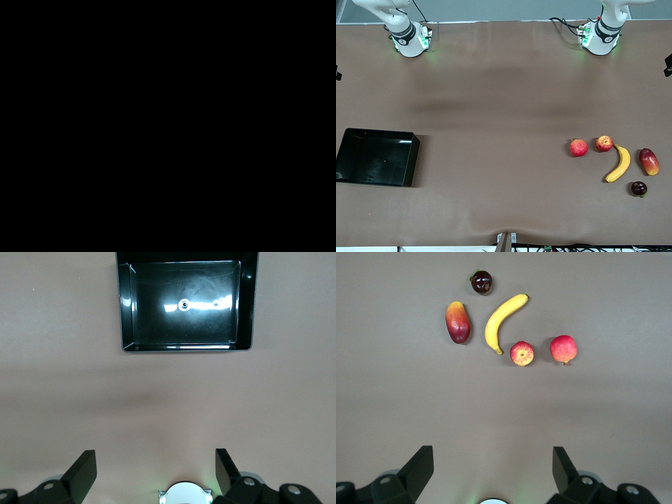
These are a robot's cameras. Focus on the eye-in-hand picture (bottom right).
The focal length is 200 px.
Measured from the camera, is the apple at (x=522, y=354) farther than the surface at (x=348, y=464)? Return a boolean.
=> false
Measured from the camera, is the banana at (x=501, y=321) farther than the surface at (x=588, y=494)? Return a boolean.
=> true
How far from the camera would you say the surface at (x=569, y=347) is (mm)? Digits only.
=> 562
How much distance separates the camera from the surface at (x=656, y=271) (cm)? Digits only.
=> 58.6
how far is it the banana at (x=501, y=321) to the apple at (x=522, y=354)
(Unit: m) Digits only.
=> 0.118
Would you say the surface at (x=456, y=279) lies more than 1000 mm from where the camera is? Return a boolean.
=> false
